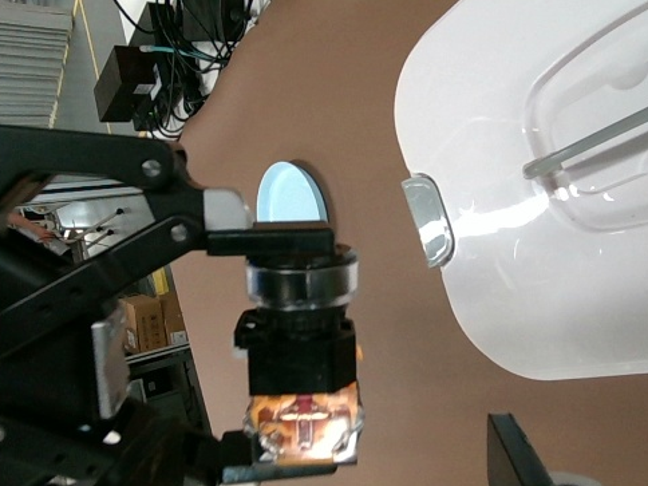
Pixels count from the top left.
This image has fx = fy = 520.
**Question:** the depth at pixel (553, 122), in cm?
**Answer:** Estimated at 27.5 centimeters.

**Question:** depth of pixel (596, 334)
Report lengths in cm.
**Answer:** It's about 27.3 centimeters away.

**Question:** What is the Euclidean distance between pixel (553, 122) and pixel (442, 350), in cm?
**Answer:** About 36.1 centimeters.

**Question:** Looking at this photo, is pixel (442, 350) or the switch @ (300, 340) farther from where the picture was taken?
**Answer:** Pixel (442, 350) sits farther back.

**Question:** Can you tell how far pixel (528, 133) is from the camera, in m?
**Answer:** I'd estimate 0.288 meters.

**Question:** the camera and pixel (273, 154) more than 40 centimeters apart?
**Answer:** Yes

